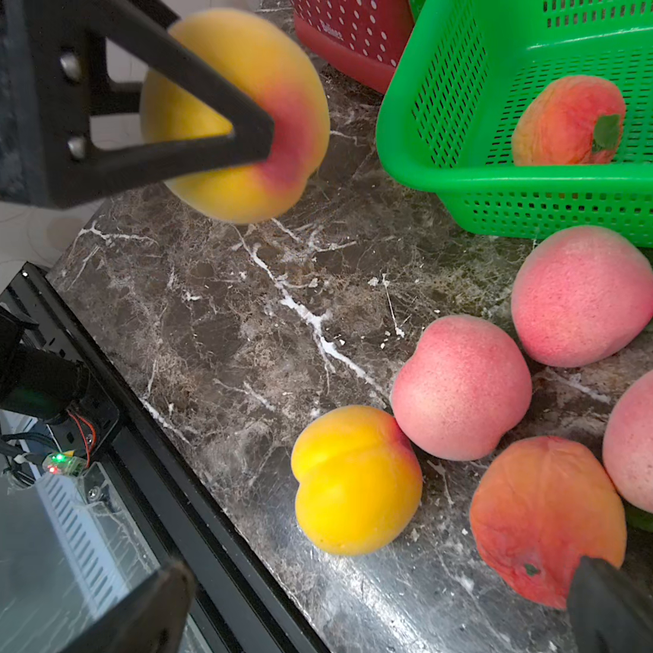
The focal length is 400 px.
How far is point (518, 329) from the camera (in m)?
0.24
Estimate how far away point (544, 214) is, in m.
0.26
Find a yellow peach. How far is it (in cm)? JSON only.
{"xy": [247, 61], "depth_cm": 15.3}
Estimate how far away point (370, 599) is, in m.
0.26
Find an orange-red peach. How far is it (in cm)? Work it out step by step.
Location: (547, 519)
Opposite edges: (486, 564), (607, 475)
Apparent span = √((607 - 486)² + (564 - 475)²) = 150 px
Physical span ≈ 7.0 cm
Distance = focal length × physical span / apparent span = 400 × 7.0 / 150 = 18.7 cm
